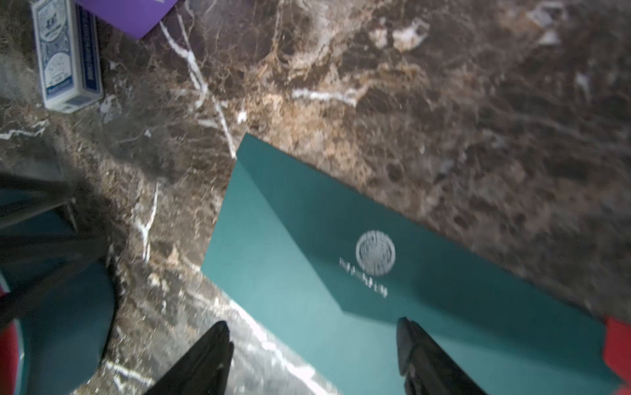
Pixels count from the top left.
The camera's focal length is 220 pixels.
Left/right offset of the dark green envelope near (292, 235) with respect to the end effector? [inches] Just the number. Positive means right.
-0.5
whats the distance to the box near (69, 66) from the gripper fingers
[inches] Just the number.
11.4
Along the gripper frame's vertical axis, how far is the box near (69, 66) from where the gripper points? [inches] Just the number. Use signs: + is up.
4.0
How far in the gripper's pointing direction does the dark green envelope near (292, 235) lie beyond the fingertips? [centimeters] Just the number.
5.7
